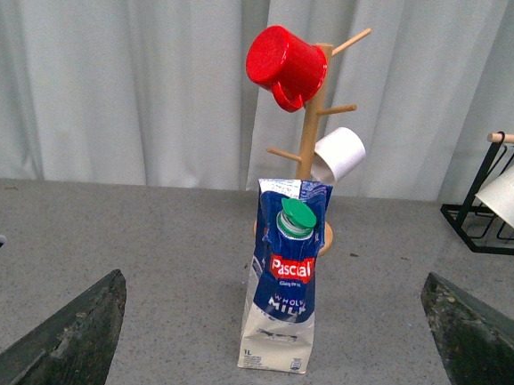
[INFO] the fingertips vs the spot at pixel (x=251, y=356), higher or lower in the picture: higher
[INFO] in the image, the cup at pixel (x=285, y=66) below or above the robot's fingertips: above
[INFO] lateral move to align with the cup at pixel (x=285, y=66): right by 4 cm
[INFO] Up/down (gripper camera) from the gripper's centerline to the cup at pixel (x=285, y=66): up
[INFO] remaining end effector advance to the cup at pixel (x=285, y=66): 34 cm
